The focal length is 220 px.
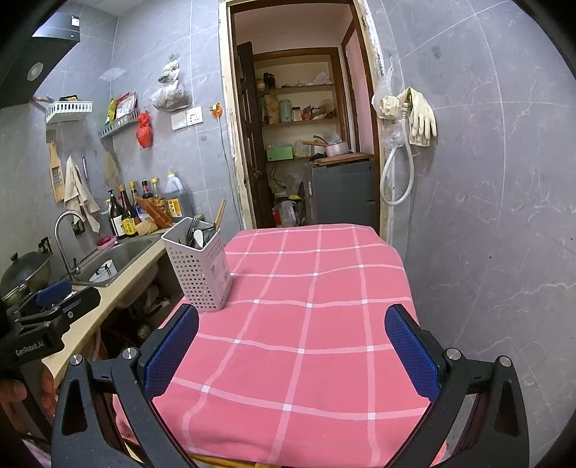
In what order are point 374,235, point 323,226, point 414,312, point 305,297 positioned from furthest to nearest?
point 323,226, point 374,235, point 305,297, point 414,312

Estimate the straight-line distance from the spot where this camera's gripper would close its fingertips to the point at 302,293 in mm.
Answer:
304

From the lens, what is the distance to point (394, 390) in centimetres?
20.9

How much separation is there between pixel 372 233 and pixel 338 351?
0.419 meters

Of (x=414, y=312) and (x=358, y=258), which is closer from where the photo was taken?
(x=414, y=312)

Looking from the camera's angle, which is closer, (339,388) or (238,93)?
(339,388)

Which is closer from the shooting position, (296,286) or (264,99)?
(296,286)

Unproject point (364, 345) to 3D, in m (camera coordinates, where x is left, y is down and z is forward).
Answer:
(-0.112, 0.151, 0.286)

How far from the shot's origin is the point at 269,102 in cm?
191.2

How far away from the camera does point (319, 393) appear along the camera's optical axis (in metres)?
0.225

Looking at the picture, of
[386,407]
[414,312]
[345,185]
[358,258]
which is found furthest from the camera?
[345,185]

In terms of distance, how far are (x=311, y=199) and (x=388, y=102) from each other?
89.7 cm

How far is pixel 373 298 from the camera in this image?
1.227 feet

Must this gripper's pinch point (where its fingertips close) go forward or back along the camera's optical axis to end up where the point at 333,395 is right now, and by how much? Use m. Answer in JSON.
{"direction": "forward", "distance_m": 0.091}

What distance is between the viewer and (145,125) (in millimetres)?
823

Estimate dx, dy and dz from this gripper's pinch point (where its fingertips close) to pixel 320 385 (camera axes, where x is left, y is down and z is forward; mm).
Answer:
(-40, 145, 107)

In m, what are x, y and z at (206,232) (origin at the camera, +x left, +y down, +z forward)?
(0.169, -0.021, 0.433)

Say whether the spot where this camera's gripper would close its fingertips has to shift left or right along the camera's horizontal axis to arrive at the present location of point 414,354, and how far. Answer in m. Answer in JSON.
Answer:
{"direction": "right", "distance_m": 0.052}

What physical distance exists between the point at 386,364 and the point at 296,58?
250.4 cm

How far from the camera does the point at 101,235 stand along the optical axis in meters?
0.839

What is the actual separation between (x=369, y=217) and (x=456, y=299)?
0.915 metres

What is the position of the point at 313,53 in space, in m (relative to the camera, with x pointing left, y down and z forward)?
(-0.253, -1.907, 1.607)

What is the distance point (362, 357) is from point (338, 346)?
41 millimetres

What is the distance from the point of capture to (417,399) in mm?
187

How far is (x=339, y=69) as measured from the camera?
165.6 centimetres

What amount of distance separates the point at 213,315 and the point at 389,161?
85.7 cm

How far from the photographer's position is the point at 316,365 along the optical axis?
26.8 cm
